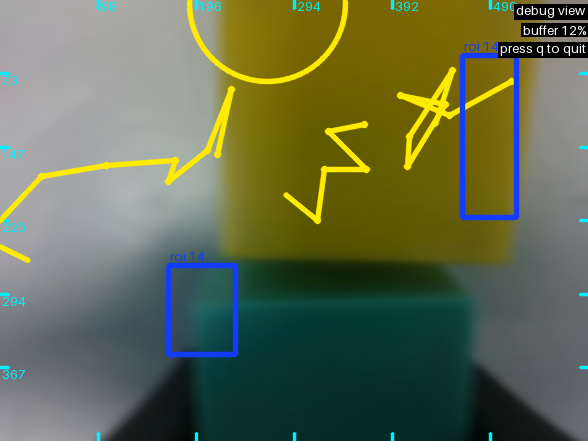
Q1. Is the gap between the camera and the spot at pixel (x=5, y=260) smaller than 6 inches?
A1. Yes.

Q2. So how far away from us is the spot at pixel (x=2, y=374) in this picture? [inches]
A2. Roughly 5.0 inches.

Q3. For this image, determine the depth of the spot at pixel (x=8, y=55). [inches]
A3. Roughly 4.3 inches.

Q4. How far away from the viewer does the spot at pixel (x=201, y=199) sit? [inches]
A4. Roughly 4.7 inches.

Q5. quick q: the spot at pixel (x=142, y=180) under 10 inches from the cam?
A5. Yes.

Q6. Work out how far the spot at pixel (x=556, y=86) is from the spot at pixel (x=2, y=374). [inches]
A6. Roughly 5.2 inches.

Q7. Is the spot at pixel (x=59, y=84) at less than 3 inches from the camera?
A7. No.

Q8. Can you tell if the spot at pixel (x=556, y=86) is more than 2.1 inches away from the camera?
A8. Yes.

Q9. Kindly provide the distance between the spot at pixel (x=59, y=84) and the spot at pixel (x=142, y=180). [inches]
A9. Roughly 1.0 inches.

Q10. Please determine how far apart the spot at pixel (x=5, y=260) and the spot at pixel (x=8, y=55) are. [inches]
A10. Roughly 1.7 inches.

